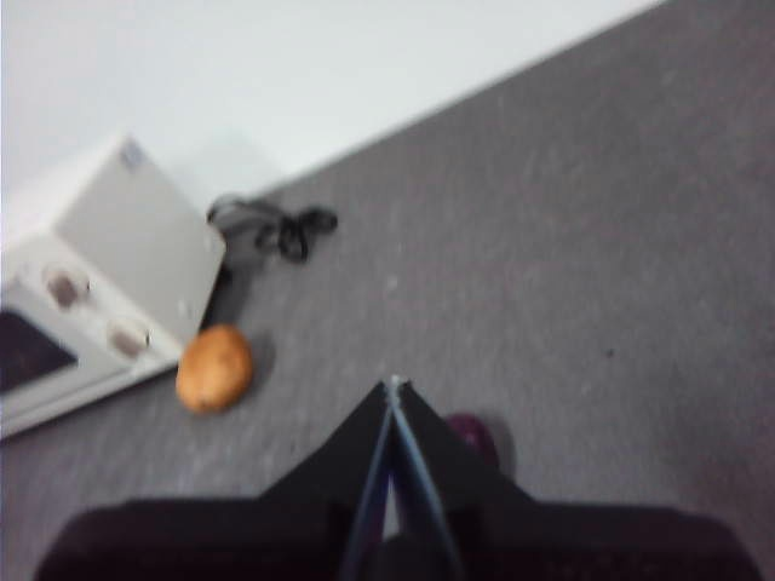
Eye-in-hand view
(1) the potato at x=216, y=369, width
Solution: 6.3 centimeters
